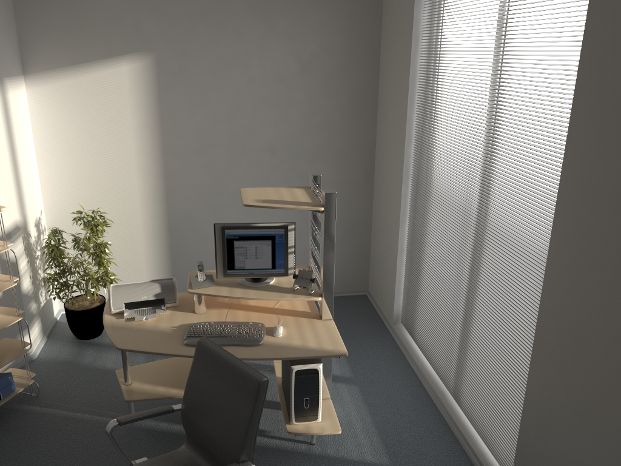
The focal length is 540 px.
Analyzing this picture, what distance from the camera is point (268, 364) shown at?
168 inches

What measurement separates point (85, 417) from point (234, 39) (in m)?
3.16

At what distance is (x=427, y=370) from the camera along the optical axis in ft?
13.5

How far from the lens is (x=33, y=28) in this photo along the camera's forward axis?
4.28 m

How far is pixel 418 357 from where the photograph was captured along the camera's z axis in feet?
14.1

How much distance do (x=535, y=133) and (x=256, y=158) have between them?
2.80 meters

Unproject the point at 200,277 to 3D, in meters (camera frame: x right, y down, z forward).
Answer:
(-0.72, 0.29, 3.51)

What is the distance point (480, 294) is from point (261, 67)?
2717mm

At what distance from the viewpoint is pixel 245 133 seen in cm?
482

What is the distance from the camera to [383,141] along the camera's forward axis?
190 inches

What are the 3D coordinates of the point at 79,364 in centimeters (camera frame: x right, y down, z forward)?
(-181, 103, 423)

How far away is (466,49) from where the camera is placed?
140 inches

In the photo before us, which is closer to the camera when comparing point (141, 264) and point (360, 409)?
point (360, 409)

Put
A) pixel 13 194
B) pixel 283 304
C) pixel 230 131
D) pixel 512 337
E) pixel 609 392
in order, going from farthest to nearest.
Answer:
pixel 230 131 > pixel 13 194 > pixel 283 304 > pixel 512 337 > pixel 609 392

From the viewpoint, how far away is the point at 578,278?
225cm

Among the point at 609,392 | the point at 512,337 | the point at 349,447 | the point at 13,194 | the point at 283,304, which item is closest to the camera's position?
the point at 609,392

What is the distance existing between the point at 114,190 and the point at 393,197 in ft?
8.08

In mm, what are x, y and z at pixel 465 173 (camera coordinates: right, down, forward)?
(980, -374, 3401)

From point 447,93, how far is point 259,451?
275 centimetres

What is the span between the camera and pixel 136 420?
7.97 ft

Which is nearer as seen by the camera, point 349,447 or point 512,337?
point 512,337

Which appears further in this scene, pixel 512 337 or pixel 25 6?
pixel 25 6

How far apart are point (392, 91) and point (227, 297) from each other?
230 centimetres
